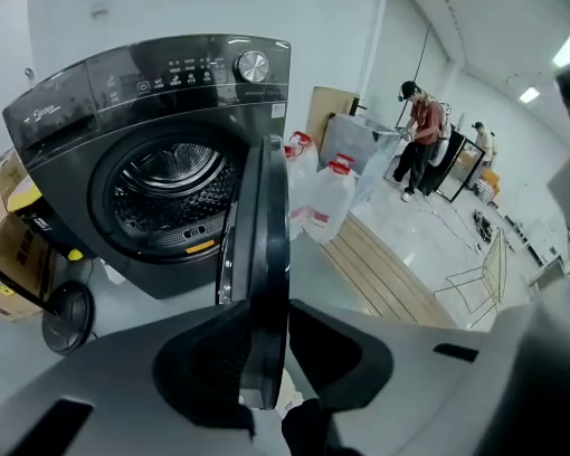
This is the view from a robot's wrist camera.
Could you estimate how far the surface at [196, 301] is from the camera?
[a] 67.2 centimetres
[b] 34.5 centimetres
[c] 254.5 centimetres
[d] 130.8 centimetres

a

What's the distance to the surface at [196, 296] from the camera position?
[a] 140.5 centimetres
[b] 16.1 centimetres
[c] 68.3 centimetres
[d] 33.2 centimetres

c

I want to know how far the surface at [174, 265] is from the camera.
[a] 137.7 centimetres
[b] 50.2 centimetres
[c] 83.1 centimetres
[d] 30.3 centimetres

b

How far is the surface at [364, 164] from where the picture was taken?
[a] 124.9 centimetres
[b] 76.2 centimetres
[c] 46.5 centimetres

a

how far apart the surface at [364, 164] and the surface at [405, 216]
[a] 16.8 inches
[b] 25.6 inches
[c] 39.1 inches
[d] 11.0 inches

c

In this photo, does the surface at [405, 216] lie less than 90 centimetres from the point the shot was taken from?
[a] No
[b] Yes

a

